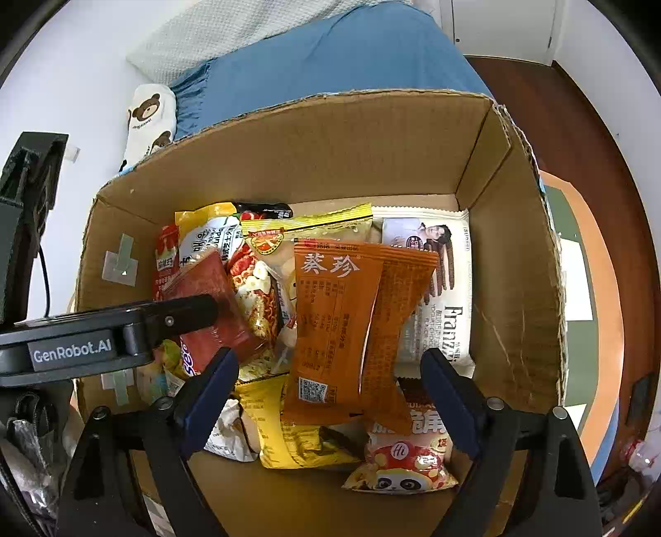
whether the white Franzzi biscuit pack at 446,298 is farther from the viewer than the box walls at 521,256
Return a boolean.
=> true
Depth estimate for pixel 396,293, please. Round it.
=> 5 inches
Pixel 181,368 farther than the panda-print pouch at 405,463 by? Round it.
=> 3 inches
Camera-to-pixel 337,277 range? Round it.
=> 6 inches
If I'm looking through this camera, how far away is pixel 487,167? Round it.
=> 5 inches
From this vantage point, how far off is pixel 288,71? Round it.
=> 27 inches
What's the camera's distance to pixel 273,255? Round it.
=> 7 inches
